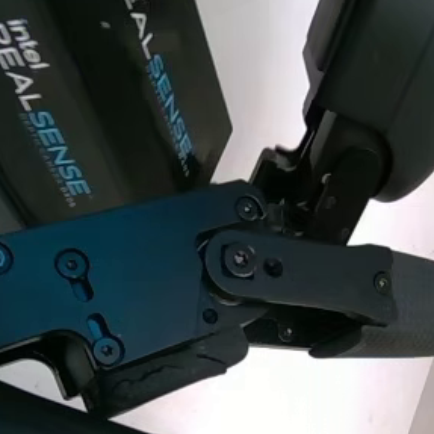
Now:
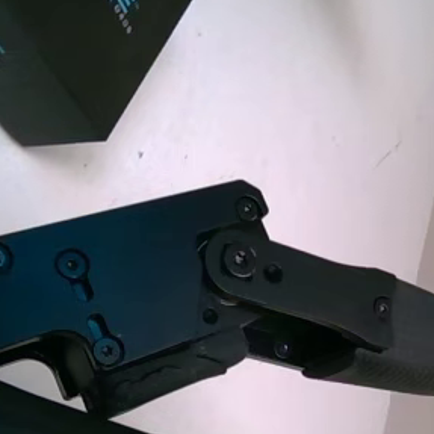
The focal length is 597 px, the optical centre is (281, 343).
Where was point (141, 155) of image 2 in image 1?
hidden
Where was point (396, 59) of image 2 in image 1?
[417, 196]
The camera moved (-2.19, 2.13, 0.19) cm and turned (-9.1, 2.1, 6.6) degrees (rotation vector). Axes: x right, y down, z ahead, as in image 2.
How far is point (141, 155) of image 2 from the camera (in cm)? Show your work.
Match in image 1: hidden, so can't triangulate
Depth ≈ 29.0 cm
